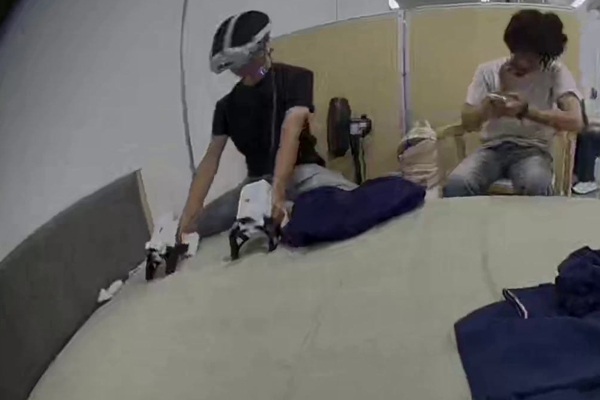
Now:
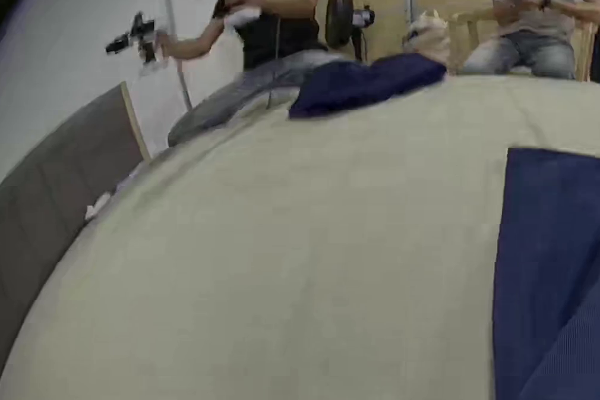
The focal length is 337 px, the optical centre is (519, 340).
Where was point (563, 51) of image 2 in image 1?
[541, 162]
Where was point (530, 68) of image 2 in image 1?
[511, 181]
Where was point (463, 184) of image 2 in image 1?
[404, 352]
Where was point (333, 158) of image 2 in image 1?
[304, 309]
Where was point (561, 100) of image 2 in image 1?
[526, 227]
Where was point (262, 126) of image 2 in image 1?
[256, 247]
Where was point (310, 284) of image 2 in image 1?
out of view
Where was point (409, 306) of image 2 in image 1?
out of view
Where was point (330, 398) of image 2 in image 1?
out of view
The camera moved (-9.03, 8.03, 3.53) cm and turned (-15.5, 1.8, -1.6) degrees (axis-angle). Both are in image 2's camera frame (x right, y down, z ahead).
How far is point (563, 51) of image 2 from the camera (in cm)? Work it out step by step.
In image 1: (541, 162)
Lens distortion: too large to triangulate
Estimated depth ≈ 97.7 cm
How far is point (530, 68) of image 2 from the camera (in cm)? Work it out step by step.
In image 1: (511, 181)
Lens distortion: too large to triangulate
Estimated depth ≈ 102.7 cm
